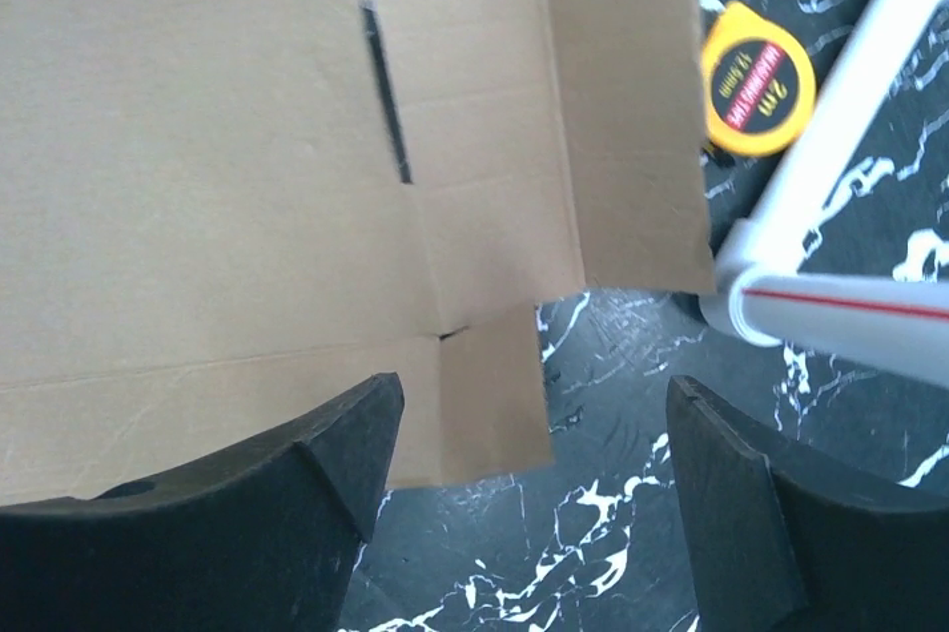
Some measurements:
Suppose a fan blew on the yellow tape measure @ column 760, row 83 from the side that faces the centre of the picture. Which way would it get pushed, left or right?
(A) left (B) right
B
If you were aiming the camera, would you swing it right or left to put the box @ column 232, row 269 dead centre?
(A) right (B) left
B
